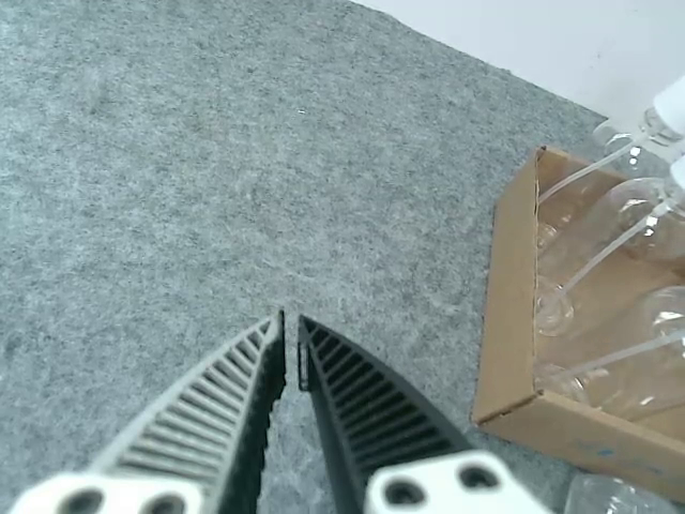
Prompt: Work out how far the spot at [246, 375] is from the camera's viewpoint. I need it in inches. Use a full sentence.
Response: The depth of the spot at [246, 375] is 4.4 in.

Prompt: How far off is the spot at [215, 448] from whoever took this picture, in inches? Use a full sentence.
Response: In this image, the depth of the spot at [215, 448] is roughly 3.5 in.

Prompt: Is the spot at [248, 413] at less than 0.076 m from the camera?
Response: No

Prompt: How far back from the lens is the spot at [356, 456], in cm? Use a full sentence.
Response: The camera sees the spot at [356, 456] at a depth of 9.0 cm.

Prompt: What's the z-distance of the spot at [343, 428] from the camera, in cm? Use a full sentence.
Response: The camera is separated from the spot at [343, 428] by 9.7 cm.

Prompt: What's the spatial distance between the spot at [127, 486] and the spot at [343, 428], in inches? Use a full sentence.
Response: As the crow flies, the spot at [127, 486] to the spot at [343, 428] is 1.6 in.

